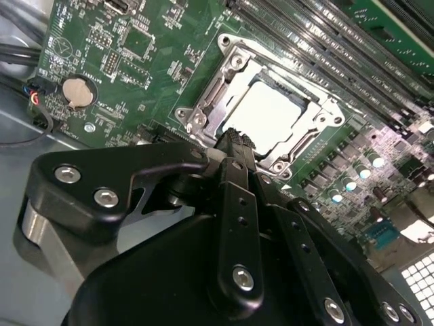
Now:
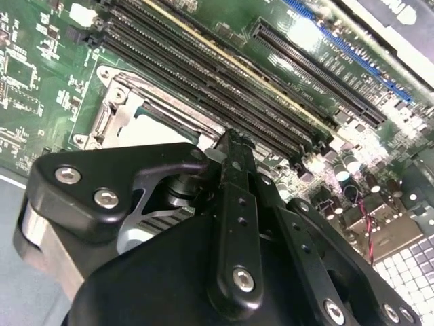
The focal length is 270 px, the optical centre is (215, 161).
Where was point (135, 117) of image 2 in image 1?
[249, 86]
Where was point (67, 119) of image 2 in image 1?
[173, 92]
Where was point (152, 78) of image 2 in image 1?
[272, 45]
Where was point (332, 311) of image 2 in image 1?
on the gripper
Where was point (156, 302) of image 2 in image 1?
on the gripper
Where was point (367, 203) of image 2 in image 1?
out of view
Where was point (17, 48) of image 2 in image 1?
[142, 18]
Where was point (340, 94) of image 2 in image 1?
out of view
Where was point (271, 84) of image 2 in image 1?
[384, 48]
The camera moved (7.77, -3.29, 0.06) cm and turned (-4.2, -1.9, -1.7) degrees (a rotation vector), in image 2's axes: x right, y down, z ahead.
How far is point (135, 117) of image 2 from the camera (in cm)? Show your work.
Same point in image 1: (249, 86)
Lens distortion: small
With the camera's turn undone = (249, 86) rotated by (4.2, 1.9, 1.7) degrees = (262, 65)
Parallax in x = 262 − 135 = 127 px
Pixels from centre = 262 − 215 = 47 px
Depth = (focal length × move right − pixels from centre × move ahead) ÷ parallax = (270 × 7.77 − 47 × 0.06) ÷ 127 = (2097.9 − 2.82) ÷ 127 = 2095.08 ÷ 127 = 16.5 cm
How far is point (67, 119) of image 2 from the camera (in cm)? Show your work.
Same point in image 1: (173, 92)
Lens distortion: small
With the camera's turn undone = (173, 92) rotated by (4.2, 1.9, 1.7) degrees = (184, 70)
Parallax in x = 184 − 67 = 117 px
Pixels from centre = 184 − 215 = -31 px
Depth = (focal length × move right − pixels from centre × move ahead) ÷ parallax = (270 × 7.77 − (-31) × 0.06) ÷ 117 = (2097.9 − (-1.86)) ÷ 117 = 2099.76 ÷ 117 = 17.9 cm
